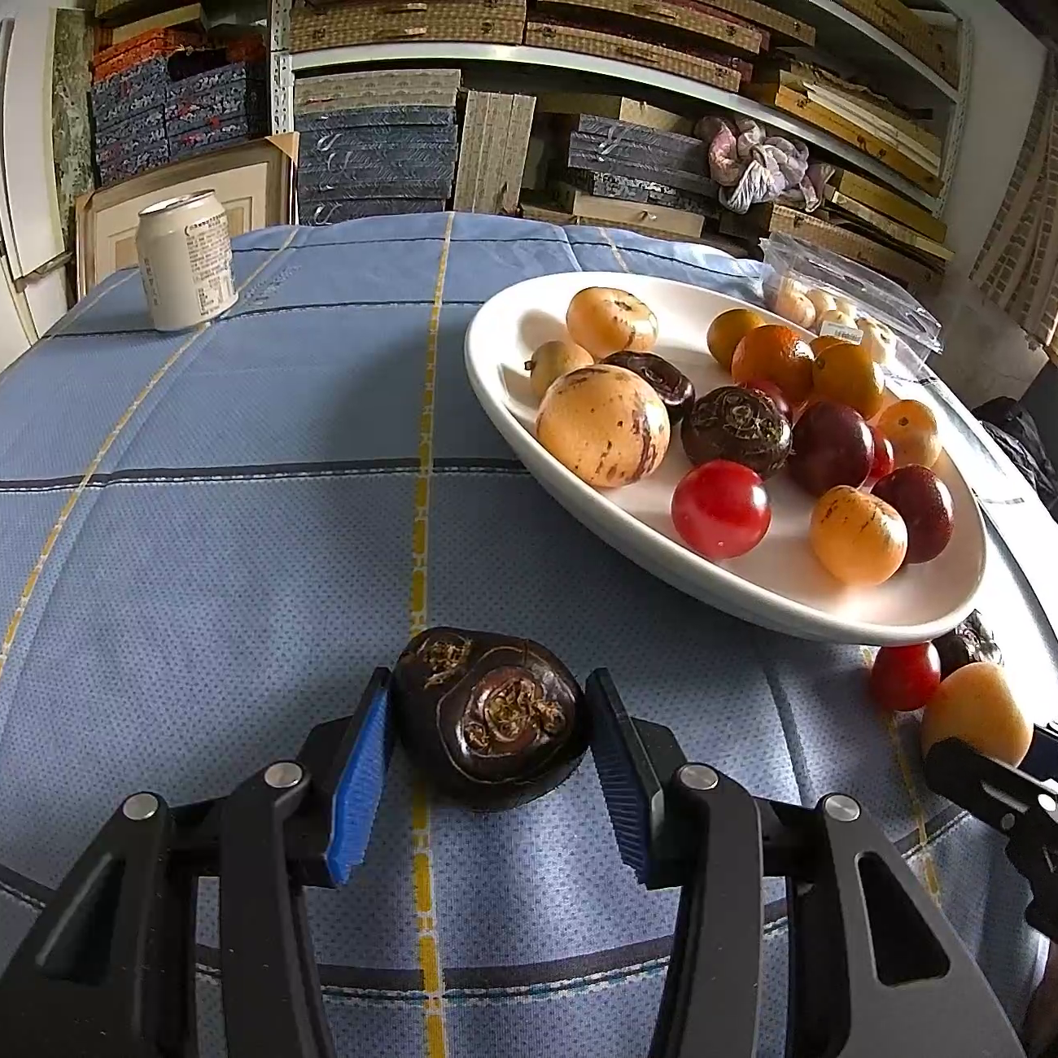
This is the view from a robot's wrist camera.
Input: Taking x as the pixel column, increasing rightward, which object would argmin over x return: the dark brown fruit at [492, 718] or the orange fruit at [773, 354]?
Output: the dark brown fruit
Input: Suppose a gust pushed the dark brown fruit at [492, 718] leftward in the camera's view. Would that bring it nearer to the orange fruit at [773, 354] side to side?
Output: no
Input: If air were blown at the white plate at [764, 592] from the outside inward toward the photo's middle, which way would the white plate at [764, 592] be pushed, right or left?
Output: left
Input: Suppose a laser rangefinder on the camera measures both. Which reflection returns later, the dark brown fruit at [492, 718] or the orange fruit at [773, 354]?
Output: the orange fruit
